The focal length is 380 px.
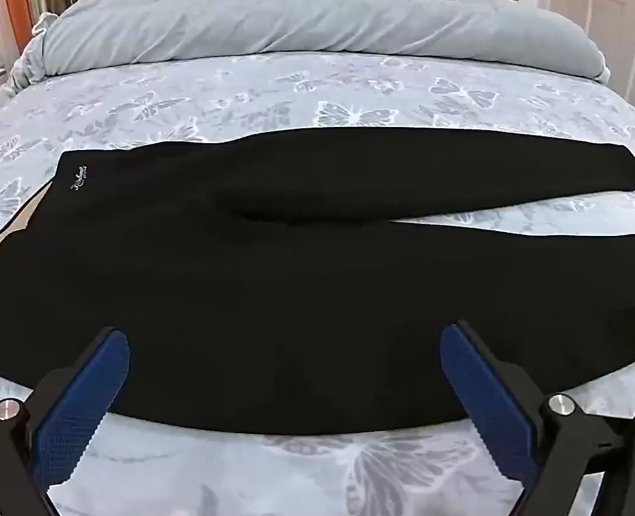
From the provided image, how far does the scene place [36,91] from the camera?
77.0 cm

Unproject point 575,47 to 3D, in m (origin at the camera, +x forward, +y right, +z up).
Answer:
(0.765, 0.739, 0.546)

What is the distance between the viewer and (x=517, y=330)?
0.898ft

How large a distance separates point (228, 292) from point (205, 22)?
83.7 centimetres

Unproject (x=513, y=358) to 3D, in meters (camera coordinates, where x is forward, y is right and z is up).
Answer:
(0.257, 0.148, -0.079)

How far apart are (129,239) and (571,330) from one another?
1.328 feet

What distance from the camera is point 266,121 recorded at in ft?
1.81

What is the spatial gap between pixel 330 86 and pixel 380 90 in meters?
0.09

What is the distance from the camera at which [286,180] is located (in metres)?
0.38

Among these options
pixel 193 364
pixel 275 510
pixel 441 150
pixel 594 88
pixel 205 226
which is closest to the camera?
pixel 275 510

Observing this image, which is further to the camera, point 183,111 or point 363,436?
point 183,111

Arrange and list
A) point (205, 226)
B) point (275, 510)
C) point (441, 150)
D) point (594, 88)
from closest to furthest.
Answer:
point (275, 510), point (205, 226), point (441, 150), point (594, 88)

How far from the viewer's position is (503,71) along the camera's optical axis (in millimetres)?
790

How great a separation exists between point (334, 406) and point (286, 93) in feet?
1.82

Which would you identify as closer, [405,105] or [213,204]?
[213,204]

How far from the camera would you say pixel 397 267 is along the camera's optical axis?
0.32 m

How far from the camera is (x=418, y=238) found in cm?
34.5

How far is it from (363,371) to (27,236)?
1.229 feet

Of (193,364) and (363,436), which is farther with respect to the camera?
(193,364)

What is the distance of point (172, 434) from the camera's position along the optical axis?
0.741 feet

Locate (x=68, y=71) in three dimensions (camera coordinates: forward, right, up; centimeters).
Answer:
(83.6, -71.5, 52.3)

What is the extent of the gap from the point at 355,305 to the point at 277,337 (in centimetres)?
6.5

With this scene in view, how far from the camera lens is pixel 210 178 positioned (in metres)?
0.39
